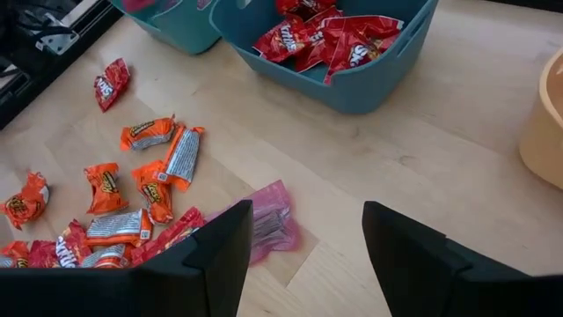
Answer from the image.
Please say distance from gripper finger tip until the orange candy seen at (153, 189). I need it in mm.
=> 239 mm
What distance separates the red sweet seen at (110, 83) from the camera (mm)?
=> 418 mm
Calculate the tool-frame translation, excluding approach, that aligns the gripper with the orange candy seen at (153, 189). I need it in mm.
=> Left 147 mm; down 78 mm
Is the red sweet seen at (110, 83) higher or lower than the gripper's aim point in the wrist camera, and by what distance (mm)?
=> Up 15 mm
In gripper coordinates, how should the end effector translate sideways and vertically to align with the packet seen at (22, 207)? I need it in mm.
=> Left 336 mm; down 123 mm
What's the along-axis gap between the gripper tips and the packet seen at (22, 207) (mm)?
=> 212 mm
